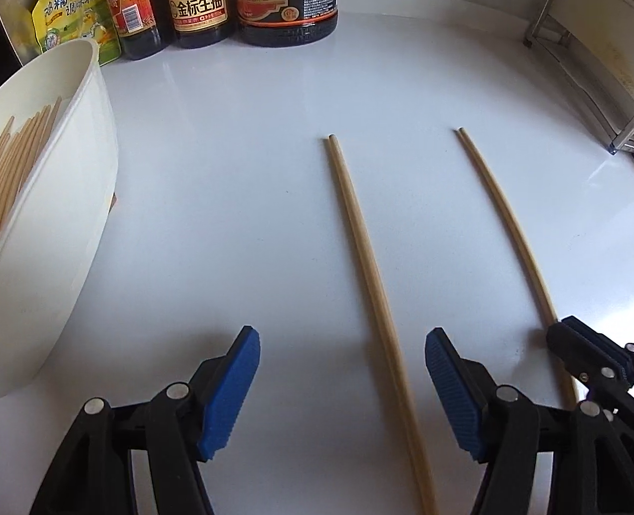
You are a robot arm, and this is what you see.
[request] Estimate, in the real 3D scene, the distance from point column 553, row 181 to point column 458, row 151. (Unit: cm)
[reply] 8.5 centimeters
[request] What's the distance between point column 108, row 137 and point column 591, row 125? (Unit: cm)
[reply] 45.0 centimeters
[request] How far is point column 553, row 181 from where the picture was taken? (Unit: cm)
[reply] 17.9 centimeters
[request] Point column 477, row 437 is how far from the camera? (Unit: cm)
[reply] 6.1 centimeters
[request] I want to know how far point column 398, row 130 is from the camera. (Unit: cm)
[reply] 19.1 centimeters
